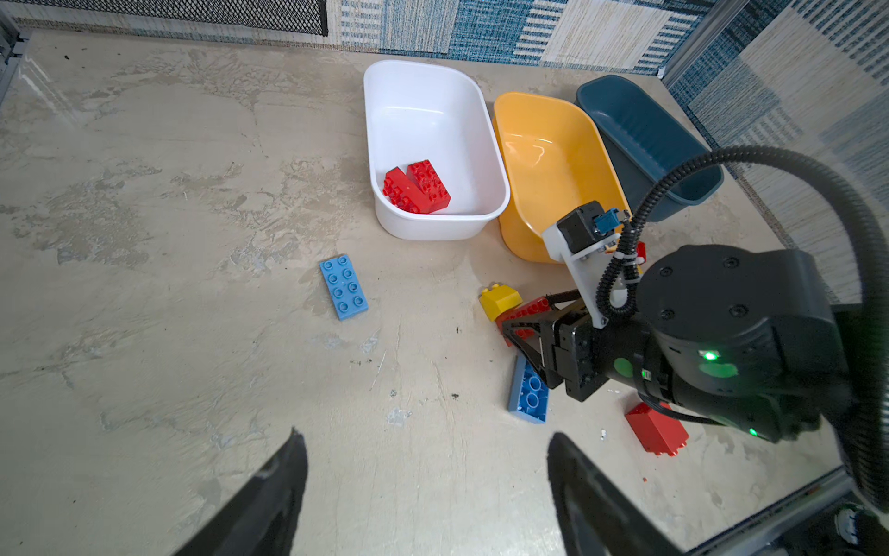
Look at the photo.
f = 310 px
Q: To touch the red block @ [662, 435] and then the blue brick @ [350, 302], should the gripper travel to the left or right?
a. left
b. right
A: a.
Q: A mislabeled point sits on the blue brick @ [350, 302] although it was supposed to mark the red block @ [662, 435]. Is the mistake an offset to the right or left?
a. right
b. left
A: b.
